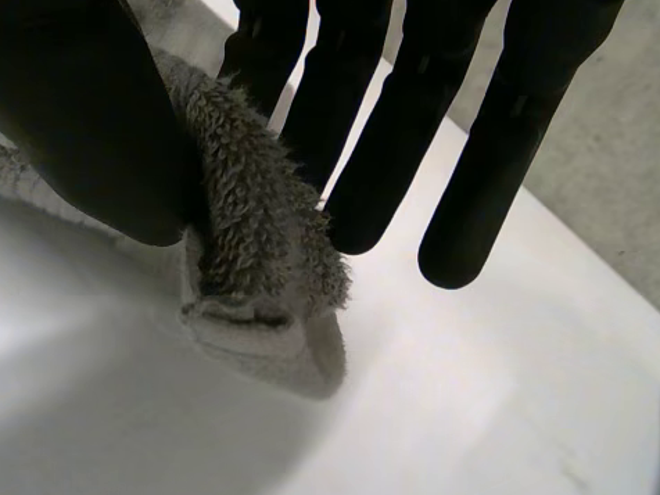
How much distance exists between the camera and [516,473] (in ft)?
0.87

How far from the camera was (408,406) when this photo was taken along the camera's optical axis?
25.1cm

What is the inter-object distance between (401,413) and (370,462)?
3.4cm

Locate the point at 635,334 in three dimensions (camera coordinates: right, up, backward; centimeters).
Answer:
(27.0, -7.8, -50.5)

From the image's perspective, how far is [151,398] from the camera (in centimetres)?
17.7

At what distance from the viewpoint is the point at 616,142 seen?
23.50 inches

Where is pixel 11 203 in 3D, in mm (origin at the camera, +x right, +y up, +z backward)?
(-117, 17, -191)

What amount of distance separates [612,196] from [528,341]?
0.32 meters

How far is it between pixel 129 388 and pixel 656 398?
400 millimetres

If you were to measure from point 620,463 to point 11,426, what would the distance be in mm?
321

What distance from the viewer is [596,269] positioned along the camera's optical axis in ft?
1.91

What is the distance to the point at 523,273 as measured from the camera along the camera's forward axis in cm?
43.8

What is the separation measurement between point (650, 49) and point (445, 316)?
1.361ft

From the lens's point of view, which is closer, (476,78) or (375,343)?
(375,343)

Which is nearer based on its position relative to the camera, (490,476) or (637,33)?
(490,476)

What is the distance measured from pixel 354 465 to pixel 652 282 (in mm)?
522

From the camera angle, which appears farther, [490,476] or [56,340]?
[490,476]

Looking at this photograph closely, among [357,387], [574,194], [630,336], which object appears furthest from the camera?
[574,194]

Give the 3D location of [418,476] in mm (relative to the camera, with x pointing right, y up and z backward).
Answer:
(36, -95, -227)

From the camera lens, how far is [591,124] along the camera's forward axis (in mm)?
603

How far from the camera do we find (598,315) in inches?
18.82

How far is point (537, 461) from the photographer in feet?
0.92

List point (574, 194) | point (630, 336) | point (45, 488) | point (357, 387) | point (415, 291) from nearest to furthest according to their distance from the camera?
point (45, 488) → point (357, 387) → point (415, 291) → point (630, 336) → point (574, 194)
